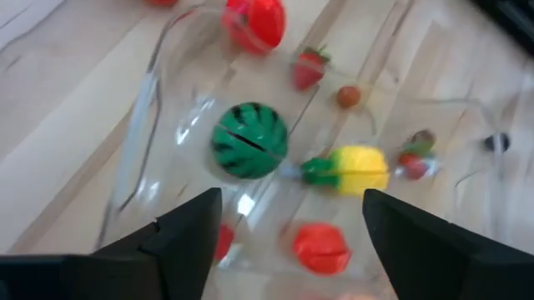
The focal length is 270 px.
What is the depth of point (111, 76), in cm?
23.2
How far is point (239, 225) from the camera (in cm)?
24.1
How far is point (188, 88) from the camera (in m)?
0.251
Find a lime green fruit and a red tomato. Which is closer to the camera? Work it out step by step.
Lime green fruit: at (249, 138), depth ≈ 20.4 cm
Red tomato: at (260, 12), depth ≈ 23.2 cm
Compare the depths: 20.4 < 23.2
Answer: lime green fruit
